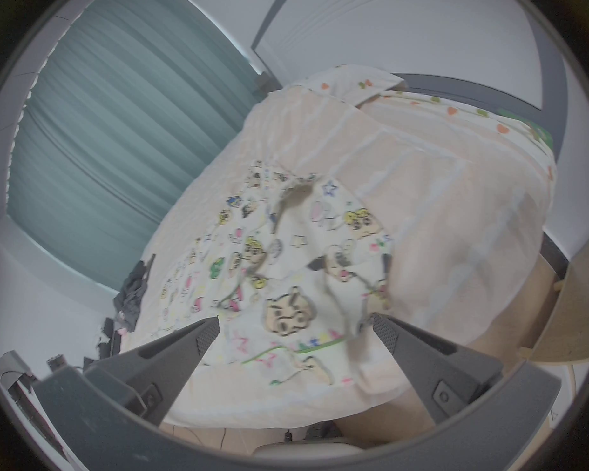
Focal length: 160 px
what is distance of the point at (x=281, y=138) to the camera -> 0.350m
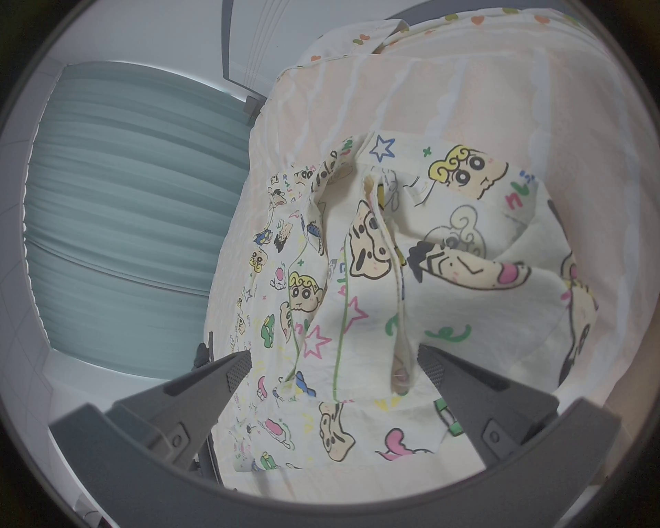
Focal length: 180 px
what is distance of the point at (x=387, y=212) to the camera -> 0.137m
